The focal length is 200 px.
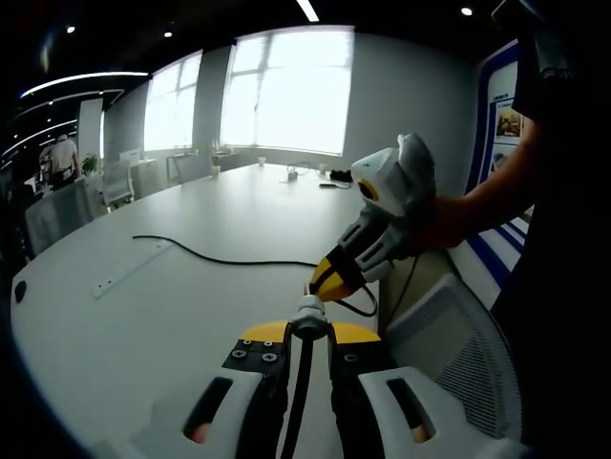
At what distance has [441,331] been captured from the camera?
22.4cm

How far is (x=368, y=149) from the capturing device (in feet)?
7.220

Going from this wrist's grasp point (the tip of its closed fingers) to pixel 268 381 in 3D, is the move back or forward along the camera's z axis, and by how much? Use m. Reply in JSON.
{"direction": "back", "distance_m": 0.055}

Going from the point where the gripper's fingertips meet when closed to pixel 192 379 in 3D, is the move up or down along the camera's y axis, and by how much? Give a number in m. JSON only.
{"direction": "down", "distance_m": 0.155}

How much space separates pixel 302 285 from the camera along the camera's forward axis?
1.415 ft

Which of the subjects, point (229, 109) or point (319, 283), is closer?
point (319, 283)

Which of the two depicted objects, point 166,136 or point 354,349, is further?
point 166,136

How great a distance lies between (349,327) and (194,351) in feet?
0.936

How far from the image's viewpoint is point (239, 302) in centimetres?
36.1

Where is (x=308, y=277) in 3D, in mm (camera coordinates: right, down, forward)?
(0, 105, 456)

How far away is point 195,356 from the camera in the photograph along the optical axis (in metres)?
0.236

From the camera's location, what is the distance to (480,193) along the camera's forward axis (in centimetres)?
17.7

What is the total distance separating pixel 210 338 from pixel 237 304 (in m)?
0.094

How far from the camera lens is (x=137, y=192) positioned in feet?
8.331

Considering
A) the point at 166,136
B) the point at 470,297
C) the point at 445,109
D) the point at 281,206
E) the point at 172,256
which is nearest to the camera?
the point at 470,297

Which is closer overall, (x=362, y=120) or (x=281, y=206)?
(x=281, y=206)

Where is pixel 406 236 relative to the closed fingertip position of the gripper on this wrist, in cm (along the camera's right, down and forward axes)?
(9.4, -5.4, 7.1)

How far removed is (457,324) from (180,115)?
4375 mm

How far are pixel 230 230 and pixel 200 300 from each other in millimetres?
314

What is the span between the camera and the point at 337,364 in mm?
69

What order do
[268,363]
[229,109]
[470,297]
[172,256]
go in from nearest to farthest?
[268,363]
[470,297]
[172,256]
[229,109]

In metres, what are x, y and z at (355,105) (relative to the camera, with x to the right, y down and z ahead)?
(0.560, -1.503, 2.034)

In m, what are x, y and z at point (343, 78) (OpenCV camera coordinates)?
(0.431, -1.905, 1.973)

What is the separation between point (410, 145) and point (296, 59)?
2.920 metres

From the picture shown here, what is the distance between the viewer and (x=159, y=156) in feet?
10.457

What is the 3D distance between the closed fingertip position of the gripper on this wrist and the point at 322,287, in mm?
103

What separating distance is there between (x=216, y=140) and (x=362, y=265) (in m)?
3.360
